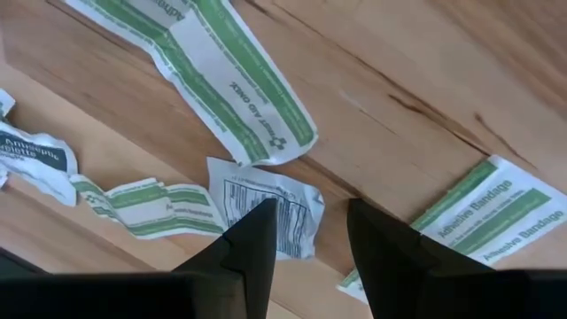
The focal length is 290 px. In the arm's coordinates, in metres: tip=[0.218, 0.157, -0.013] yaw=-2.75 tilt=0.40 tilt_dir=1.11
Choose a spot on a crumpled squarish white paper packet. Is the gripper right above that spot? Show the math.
Crumpled squarish white paper packet: at (297, 208)
Where the gripper would land: (317, 210)
Offset right in the picture: about -0.007 m
Offset up in the picture: about 0.000 m
Picture right, in the arm's axes = (cos(yaw), sin(yaw)) = (cos(-2.75), sin(-2.75)) = (-0.924, -0.382)
Picture up, in the arm's axes = (-sin(yaw), cos(yaw)) = (0.382, -0.924)
Move = offset right * picture right + offset up * picture up = -0.007 * (-0.924, -0.382) + 0.000 * (0.382, -0.924) = (0.006, 0.003) m
New position = tip + move = (0.218, 0.157) + (0.006, 0.003) = (0.224, 0.160) m
Distance to move = sqrt(0.006^2 + 0.003^2) = 0.007 m
Lined up (within 0.02 m)? 0.007 < 0.02, so yes
